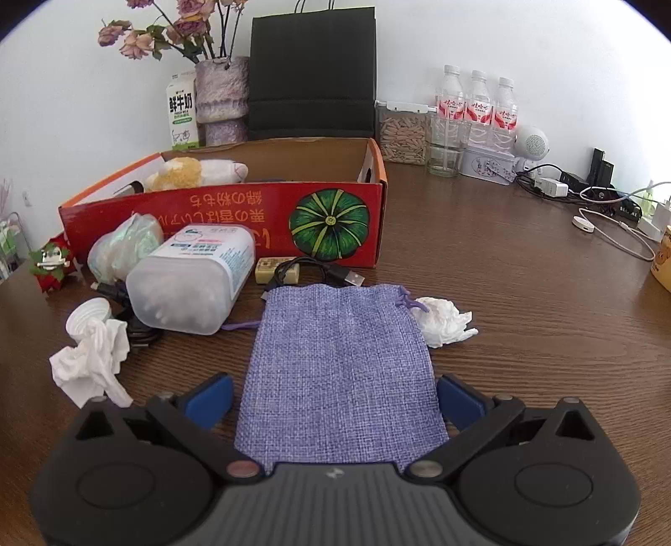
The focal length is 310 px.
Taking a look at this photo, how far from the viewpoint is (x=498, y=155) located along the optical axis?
478mm

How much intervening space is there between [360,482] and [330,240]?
0.643ft

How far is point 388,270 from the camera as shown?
0.246 metres

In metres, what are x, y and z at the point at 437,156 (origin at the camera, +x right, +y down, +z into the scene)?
(0.182, -0.266, 0.498)

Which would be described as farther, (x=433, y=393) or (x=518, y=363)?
(x=518, y=363)

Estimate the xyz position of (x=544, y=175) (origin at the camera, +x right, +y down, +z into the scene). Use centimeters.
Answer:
(47.6, -29.2, 55.4)

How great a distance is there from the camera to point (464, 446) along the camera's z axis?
6.3 centimetres

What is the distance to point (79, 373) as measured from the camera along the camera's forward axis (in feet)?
0.448

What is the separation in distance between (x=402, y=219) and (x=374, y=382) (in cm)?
23.5

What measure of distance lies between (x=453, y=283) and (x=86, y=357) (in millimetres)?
264

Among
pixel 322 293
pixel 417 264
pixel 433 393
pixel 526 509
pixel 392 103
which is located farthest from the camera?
pixel 392 103

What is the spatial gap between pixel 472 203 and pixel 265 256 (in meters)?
0.305

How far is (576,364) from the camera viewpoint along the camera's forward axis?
6.46 inches

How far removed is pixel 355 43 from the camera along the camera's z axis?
0.418 meters

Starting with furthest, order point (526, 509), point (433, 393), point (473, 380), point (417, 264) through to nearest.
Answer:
point (417, 264)
point (473, 380)
point (433, 393)
point (526, 509)

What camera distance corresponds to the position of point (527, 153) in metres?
0.518

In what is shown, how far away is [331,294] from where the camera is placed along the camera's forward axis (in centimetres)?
20.2

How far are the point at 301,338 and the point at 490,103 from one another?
63.9 cm

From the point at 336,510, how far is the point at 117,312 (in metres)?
0.237

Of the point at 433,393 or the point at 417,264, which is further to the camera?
the point at 417,264

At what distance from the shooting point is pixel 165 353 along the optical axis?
17.2cm

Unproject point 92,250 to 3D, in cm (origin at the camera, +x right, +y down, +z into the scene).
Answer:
(-19.2, -4.2, 18.8)

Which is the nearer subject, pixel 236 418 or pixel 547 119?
pixel 236 418
